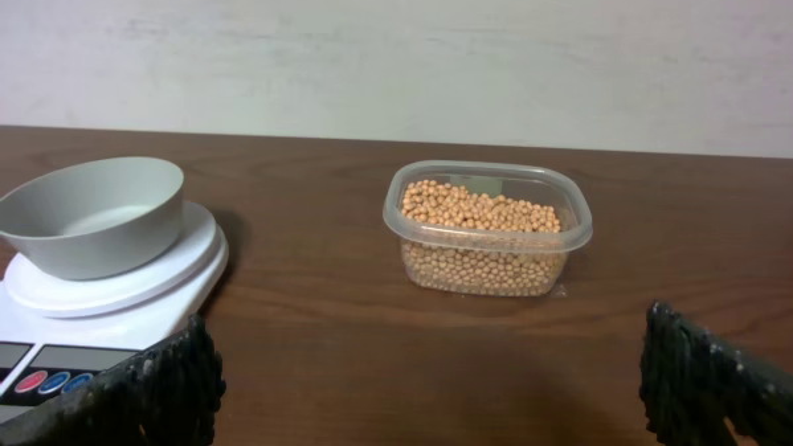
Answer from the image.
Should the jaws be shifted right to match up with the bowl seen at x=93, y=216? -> No.
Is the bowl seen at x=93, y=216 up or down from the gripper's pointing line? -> Down.
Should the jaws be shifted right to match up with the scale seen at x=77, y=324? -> No.
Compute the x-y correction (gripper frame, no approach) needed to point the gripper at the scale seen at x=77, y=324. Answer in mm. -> 233 millimeters to the left, 123 millimeters down.
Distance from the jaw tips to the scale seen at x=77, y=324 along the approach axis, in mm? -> Approx. 155 millimeters.
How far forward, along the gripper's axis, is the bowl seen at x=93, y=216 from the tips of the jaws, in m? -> Approx. 0.250 meters.
